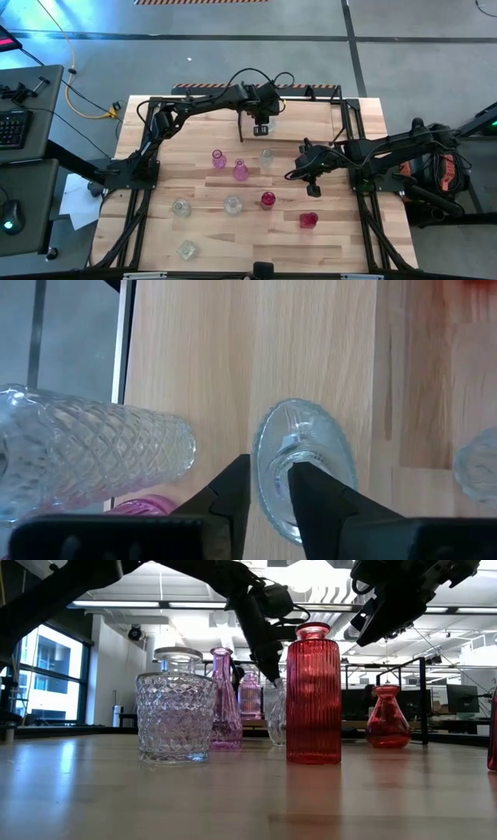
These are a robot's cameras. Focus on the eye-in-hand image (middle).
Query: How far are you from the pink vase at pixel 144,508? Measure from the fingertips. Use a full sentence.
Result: The separation between the fingertips and the pink vase at pixel 144,508 measures 11.6 centimeters.
